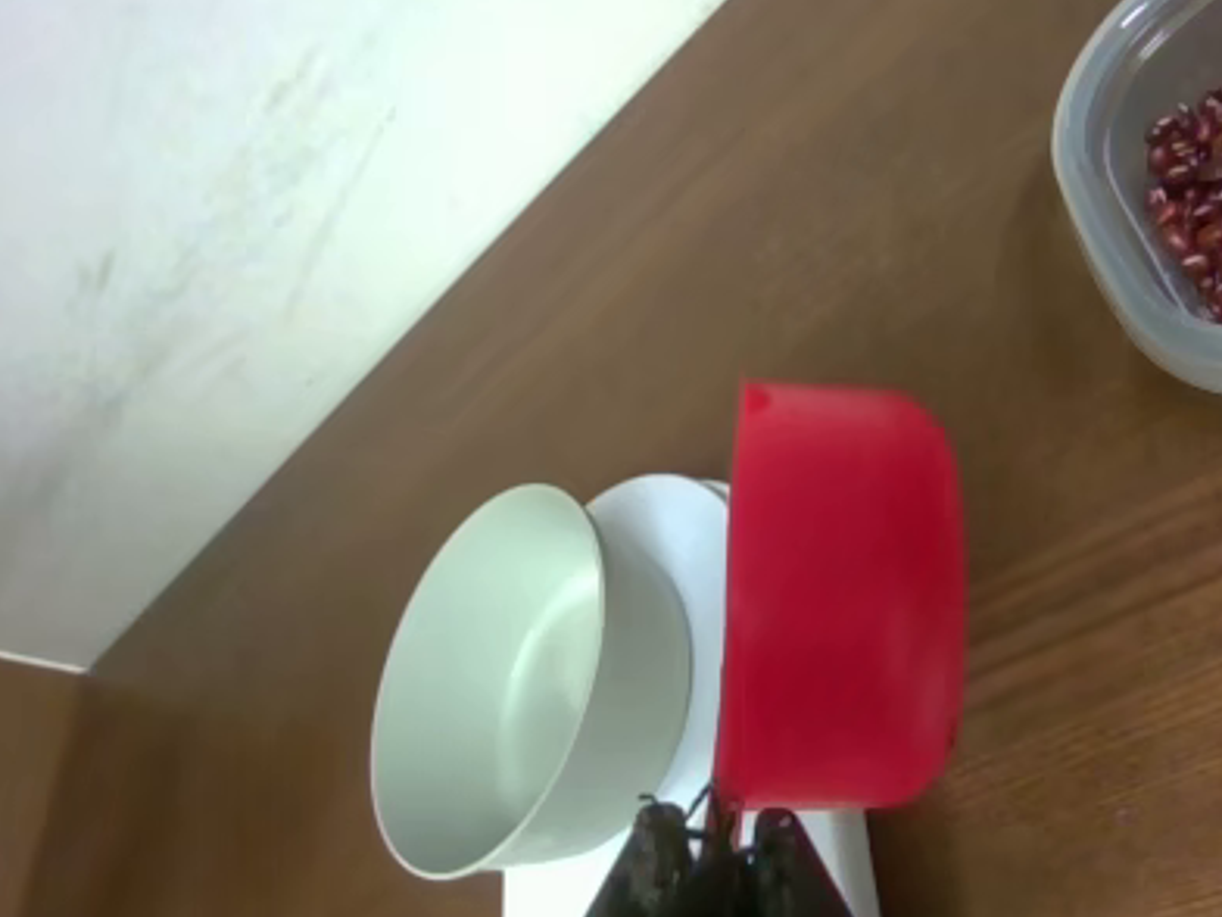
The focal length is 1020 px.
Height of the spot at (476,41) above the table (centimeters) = 8.5
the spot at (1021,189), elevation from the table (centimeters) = 0.0
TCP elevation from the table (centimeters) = 17.2
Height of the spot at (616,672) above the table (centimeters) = 7.9
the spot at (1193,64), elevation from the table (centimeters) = 5.7
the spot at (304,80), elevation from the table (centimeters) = 14.0
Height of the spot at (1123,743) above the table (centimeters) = 0.0
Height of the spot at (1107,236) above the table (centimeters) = 7.4
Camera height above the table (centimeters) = 24.4
